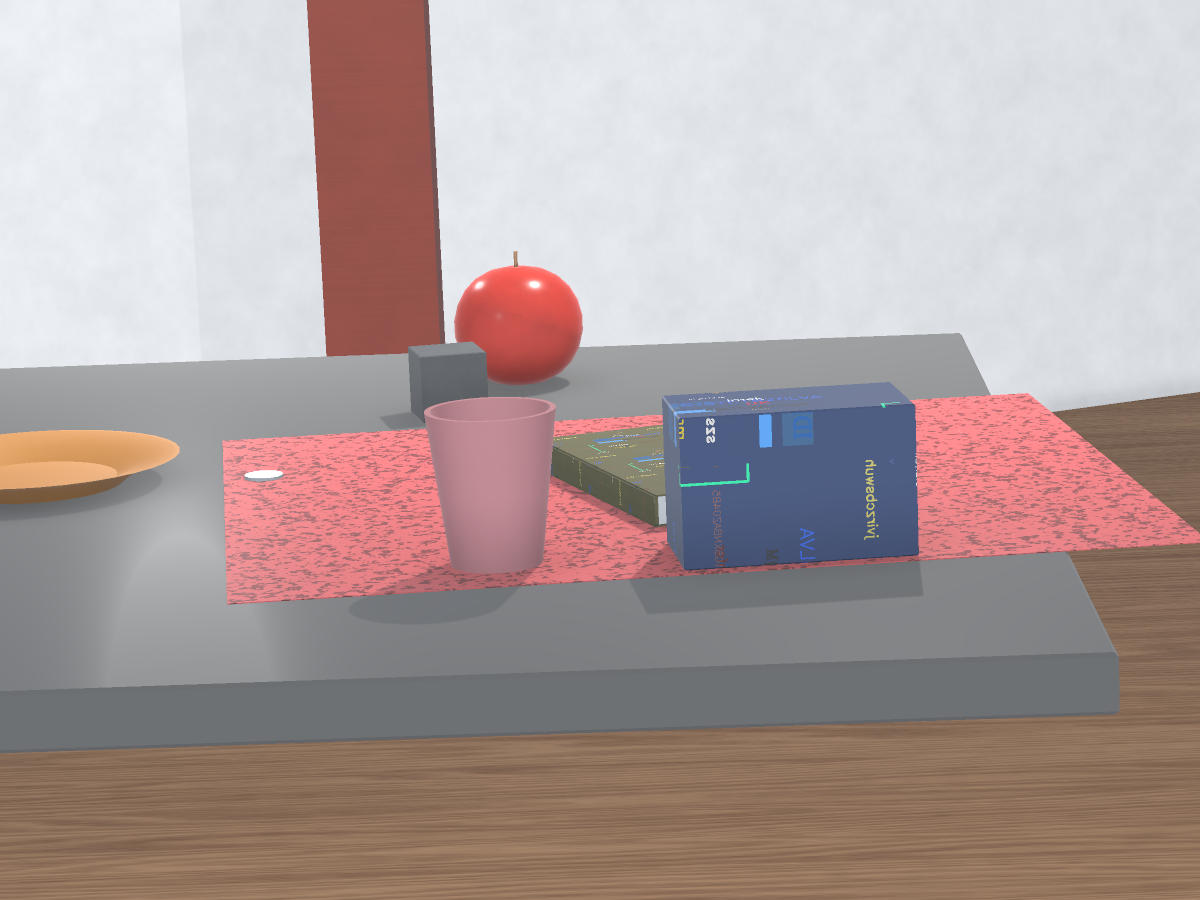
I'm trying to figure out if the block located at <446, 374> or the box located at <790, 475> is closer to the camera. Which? the box
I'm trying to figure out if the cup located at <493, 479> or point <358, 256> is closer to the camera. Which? the cup located at <493, 479>
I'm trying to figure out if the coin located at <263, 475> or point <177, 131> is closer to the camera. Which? the coin located at <263, 475>
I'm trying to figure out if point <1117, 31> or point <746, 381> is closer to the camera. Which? point <746, 381>
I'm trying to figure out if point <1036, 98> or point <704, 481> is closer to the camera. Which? point <704, 481>
